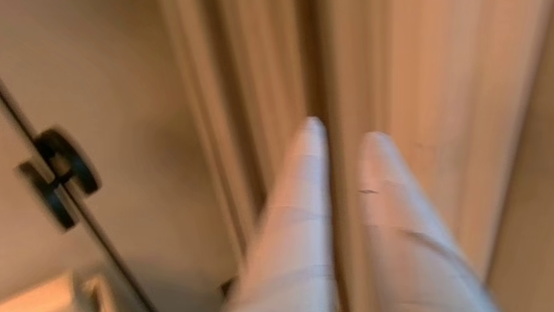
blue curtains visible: no
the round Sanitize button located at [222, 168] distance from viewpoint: no round Sanitize button in this image
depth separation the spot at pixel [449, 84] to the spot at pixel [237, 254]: 78.1cm
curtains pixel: [421, 107]
